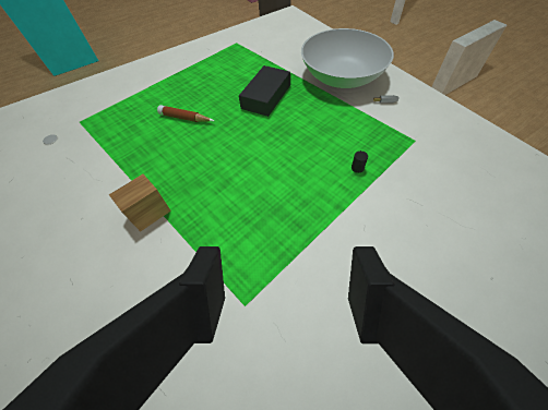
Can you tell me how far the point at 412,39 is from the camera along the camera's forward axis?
2242mm

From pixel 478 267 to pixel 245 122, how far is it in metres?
0.368

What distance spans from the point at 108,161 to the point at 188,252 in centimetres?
20.3

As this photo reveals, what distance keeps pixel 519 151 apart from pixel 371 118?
0.210 metres

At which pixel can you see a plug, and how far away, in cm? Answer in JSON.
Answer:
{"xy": [386, 98], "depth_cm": 45.5}

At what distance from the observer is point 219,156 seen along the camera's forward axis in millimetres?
417

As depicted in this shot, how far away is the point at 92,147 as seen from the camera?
0.441m

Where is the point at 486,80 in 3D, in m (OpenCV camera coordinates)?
(1.463, -0.864, 1.916)

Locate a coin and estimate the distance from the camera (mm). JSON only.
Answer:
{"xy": [49, 140], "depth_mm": 452}

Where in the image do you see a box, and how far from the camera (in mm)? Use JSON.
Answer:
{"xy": [264, 91], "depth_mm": 453}

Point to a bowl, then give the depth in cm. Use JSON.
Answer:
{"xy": [346, 57], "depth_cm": 52.8}

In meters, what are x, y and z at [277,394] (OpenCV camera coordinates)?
(0.003, 0.168, 0.255)

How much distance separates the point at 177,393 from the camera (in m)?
0.261

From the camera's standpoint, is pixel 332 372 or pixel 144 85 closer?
pixel 332 372

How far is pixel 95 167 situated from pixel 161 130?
4.22 inches

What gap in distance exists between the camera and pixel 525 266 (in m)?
0.304

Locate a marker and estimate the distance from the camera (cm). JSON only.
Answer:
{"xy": [181, 113], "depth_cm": 45.3}

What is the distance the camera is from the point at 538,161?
0.382 metres

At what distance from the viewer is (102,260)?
33.7 centimetres

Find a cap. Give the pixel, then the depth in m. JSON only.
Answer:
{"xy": [359, 161], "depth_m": 0.369}

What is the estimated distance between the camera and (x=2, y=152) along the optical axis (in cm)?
44.5

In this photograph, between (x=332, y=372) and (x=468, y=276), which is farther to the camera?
(x=468, y=276)
